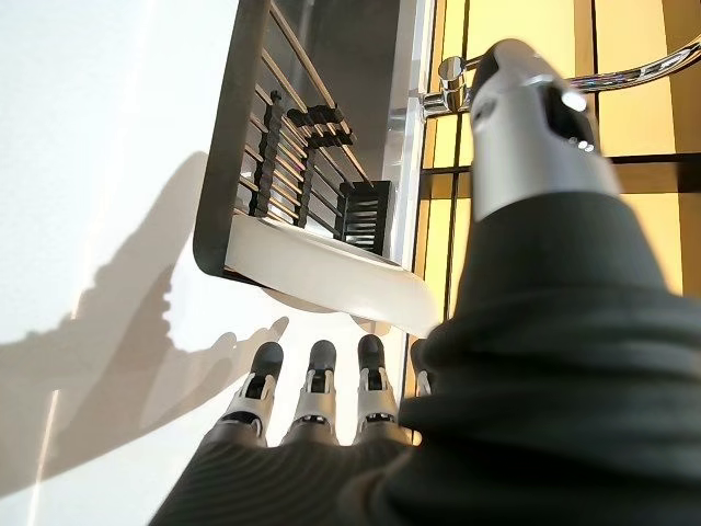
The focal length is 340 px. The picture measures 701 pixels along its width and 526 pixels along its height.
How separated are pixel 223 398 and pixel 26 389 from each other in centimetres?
9.8

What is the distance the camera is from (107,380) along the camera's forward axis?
0.413 ft

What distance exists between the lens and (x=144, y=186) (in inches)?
5.28

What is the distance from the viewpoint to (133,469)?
0.14 meters

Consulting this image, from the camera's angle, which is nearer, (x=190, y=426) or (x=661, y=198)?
(x=190, y=426)

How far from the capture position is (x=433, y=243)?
0.61 meters

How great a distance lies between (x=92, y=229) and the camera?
11.7 centimetres

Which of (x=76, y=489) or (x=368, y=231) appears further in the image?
(x=368, y=231)

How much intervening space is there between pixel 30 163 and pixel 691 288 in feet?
2.33

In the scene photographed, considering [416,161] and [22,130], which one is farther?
[416,161]

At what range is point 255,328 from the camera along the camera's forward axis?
0.696 ft

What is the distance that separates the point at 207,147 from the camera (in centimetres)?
16.3

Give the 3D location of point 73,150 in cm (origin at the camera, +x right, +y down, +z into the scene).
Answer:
(-8.9, -3.8, 11.0)

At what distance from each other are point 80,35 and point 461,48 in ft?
2.39

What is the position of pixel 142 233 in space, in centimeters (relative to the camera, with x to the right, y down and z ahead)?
(-8.2, -1.4, 13.5)

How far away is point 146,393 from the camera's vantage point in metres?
0.14

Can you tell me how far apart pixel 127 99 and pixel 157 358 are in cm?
10.4
